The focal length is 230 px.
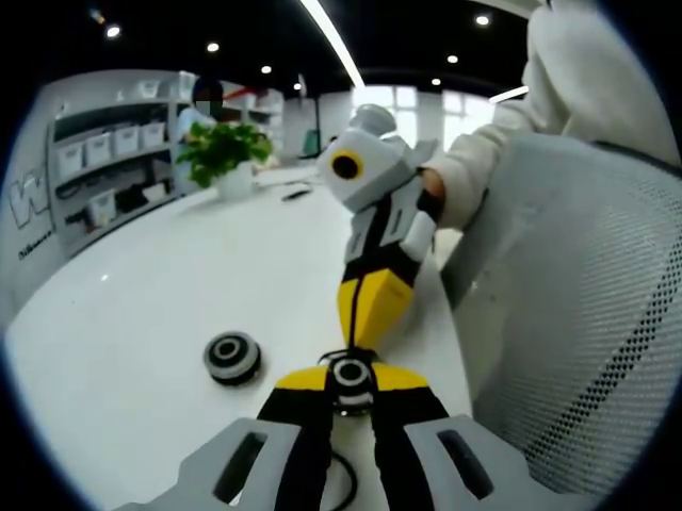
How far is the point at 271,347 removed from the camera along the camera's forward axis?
0.161 m

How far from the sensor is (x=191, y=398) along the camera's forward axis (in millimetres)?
109

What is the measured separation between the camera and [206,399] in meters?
0.111

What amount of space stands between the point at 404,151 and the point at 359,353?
15.7 centimetres

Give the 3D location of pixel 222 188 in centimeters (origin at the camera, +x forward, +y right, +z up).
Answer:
(68.6, -44.0, 25.8)

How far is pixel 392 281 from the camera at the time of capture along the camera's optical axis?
0.435 ft

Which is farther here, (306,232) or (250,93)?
(250,93)

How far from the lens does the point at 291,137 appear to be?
4.500 meters

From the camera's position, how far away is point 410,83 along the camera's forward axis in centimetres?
376.4

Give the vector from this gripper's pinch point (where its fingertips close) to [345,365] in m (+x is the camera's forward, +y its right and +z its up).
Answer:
(0.010, -0.004, -0.004)

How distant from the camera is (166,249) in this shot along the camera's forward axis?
34.8 cm

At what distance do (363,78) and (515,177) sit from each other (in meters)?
5.545

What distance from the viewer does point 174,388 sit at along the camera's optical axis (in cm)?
11.2

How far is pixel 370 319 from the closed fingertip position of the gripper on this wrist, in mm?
29

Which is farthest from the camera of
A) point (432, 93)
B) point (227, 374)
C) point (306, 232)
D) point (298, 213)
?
point (432, 93)

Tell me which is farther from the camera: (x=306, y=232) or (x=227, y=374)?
(x=306, y=232)

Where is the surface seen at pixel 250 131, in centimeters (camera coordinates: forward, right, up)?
(63.5, -32.9, 44.8)

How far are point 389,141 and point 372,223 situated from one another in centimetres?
7.2

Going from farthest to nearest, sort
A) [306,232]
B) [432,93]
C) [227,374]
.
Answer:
[432,93]
[306,232]
[227,374]

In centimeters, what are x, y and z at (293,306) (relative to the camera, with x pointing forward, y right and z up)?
(20.6, -5.0, -4.2)

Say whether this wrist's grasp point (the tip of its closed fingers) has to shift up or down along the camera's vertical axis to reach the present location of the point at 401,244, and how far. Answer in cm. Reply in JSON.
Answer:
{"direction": "up", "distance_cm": 7.0}

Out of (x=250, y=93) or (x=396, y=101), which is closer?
(x=250, y=93)

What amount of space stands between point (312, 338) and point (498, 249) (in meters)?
0.192

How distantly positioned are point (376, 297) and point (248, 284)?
169 mm

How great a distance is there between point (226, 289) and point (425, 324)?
212mm

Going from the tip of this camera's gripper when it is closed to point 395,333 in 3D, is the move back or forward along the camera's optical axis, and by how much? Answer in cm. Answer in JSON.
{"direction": "forward", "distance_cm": 5.7}

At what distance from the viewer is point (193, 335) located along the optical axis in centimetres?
16.4
